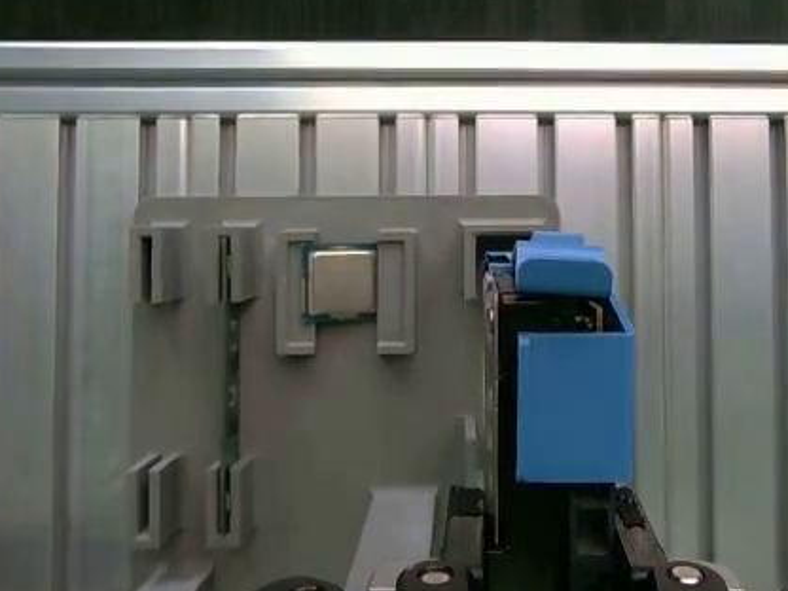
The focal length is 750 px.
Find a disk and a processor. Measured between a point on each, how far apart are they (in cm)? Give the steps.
Disk: pixel (571, 389), depth ≈ 12.1 cm
Processor: pixel (340, 281), depth ≈ 35.3 cm
Offset across the image ≈ 8.7 cm
Depth offset = 35.3 - 12.1 = 23.2 cm
Total distance = √(offset across the image² + depth offset²) = √(8.7² + 23.2²) = 24.8 cm
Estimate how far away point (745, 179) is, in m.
0.38
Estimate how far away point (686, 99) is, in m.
0.38
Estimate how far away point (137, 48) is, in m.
0.37
